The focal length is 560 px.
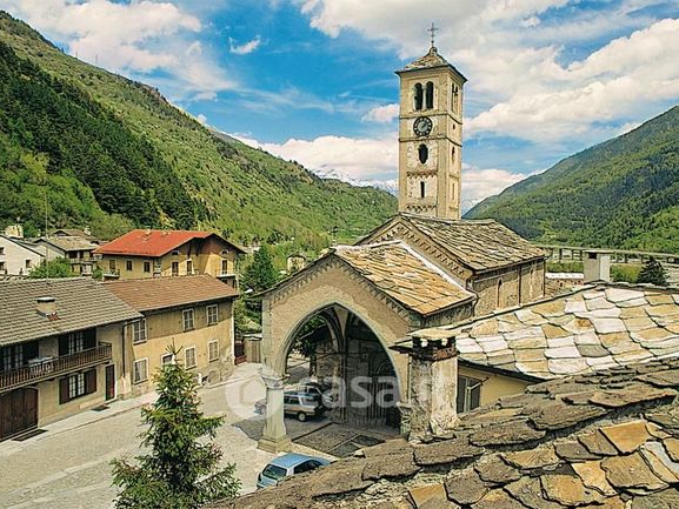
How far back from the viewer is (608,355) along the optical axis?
1173 centimetres

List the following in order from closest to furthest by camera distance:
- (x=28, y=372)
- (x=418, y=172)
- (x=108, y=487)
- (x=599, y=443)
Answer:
(x=599, y=443)
(x=108, y=487)
(x=28, y=372)
(x=418, y=172)

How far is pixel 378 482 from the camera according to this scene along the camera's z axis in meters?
4.61

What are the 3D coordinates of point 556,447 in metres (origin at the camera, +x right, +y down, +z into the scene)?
(1.69, 1.50, 4.37)

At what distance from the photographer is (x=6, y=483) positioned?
19.3m

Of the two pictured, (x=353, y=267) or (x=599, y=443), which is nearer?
(x=599, y=443)

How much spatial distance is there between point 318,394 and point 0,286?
51.5 ft

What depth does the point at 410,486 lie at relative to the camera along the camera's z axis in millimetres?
4533

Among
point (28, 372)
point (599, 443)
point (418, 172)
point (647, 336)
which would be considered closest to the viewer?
point (599, 443)

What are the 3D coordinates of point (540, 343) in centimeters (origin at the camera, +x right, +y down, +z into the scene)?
(464, 206, 1295)

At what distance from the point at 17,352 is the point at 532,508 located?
25.4 meters

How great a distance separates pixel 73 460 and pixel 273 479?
28.9 ft

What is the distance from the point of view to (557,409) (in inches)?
190

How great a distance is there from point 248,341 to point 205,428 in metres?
27.0

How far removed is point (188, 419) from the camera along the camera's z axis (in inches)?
552

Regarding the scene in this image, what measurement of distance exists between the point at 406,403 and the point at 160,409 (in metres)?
7.00

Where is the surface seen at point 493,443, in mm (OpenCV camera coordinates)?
(1245, 1529, 4530)

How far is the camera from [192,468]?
1379 cm

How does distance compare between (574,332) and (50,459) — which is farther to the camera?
(50,459)

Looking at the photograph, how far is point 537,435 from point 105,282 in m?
31.0

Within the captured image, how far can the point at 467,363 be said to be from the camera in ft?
42.3

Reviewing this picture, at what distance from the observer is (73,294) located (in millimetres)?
28894
